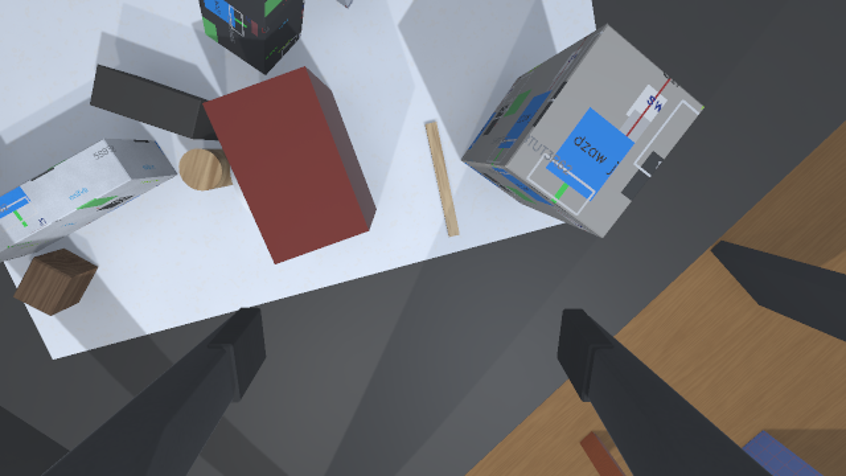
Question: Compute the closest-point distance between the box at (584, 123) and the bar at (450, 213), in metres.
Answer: 0.014

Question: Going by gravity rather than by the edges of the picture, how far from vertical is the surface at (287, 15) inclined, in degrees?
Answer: 0

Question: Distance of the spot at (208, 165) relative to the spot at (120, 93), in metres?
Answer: 0.074

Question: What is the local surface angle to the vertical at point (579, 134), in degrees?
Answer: 90

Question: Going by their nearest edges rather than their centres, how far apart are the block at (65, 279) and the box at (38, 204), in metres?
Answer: 0.008

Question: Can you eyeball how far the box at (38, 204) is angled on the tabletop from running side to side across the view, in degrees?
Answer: 28

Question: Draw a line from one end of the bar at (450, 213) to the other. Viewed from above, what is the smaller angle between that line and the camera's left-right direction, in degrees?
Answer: 77

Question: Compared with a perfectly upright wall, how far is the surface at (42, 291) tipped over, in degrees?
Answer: 90

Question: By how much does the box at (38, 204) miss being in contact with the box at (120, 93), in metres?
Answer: 0.017

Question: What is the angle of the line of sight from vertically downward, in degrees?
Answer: 12

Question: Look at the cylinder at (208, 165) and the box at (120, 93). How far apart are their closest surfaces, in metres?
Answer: 0.007

